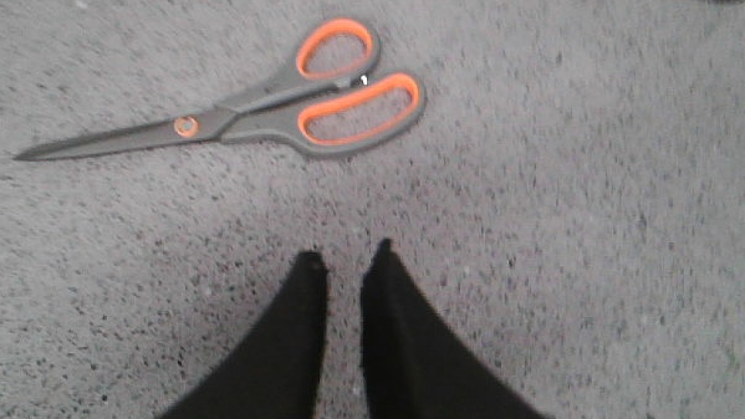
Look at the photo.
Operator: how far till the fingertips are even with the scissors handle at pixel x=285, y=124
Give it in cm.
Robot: About 19 centimetres.
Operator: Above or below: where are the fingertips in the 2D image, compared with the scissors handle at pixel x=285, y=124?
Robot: In the 2D image, the fingertips are below the scissors handle at pixel x=285, y=124.
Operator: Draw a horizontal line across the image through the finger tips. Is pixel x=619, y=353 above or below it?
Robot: In the image, pixel x=619, y=353 is below the finger tips.
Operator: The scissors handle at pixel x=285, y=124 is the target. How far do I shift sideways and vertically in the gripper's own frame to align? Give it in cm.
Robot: The gripper should go 3 centimetres left and 4 centimetres down.
